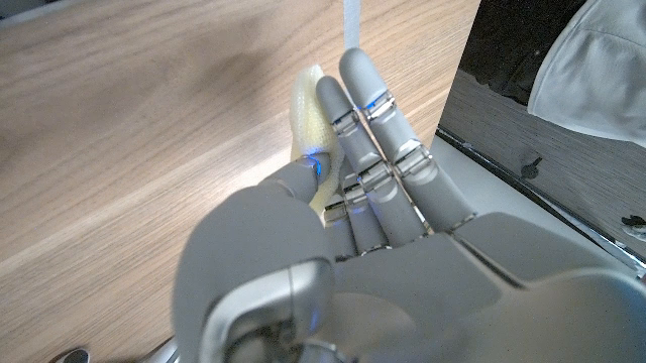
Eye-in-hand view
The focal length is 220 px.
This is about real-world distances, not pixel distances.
- spatial distance the spot at pixel (147, 126) to the spot at pixel (392, 208): 19 cm.
- depth of the spot at pixel (118, 111): 15 cm.
- the spot at pixel (532, 217) distance to camera: 152 cm.
- distance the spot at pixel (564, 144) to the spot at pixel (462, 88): 65 cm.
- depth to the spot at pixel (462, 88): 156 cm.
